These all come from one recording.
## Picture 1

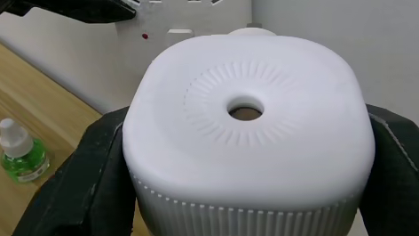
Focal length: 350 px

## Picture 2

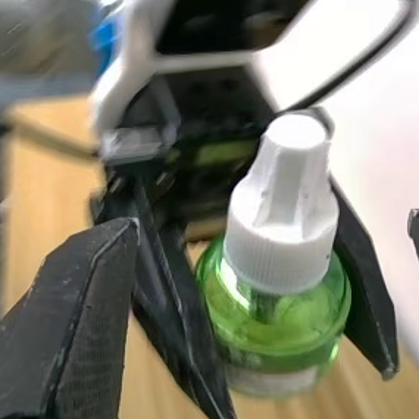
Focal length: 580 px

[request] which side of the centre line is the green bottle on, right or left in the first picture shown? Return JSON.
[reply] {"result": "left"}
